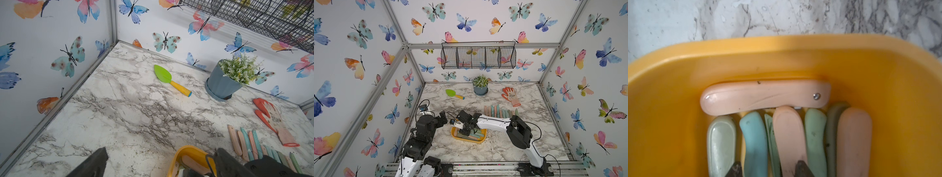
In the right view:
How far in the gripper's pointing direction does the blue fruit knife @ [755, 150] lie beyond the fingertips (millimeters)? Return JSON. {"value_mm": 14}
